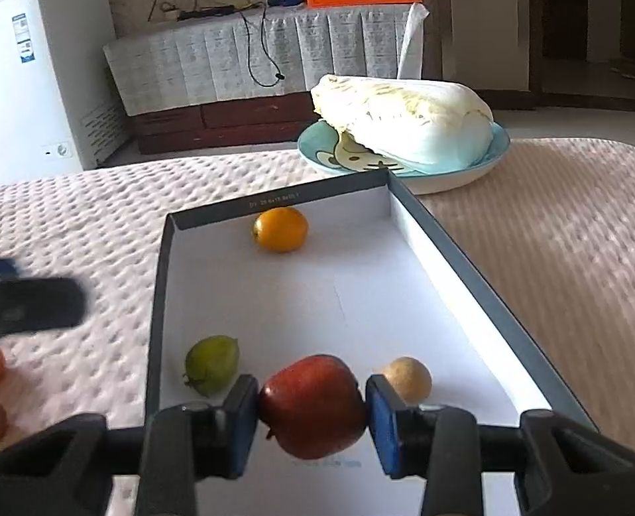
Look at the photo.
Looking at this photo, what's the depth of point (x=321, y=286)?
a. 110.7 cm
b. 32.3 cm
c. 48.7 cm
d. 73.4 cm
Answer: b
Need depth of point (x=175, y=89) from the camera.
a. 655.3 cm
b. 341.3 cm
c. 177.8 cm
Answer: c
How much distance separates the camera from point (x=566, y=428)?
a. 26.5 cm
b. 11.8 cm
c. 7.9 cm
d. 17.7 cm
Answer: c
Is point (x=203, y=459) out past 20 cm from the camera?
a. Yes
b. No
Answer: b
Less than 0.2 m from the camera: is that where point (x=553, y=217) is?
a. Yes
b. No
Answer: b
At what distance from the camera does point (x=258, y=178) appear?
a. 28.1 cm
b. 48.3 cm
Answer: b
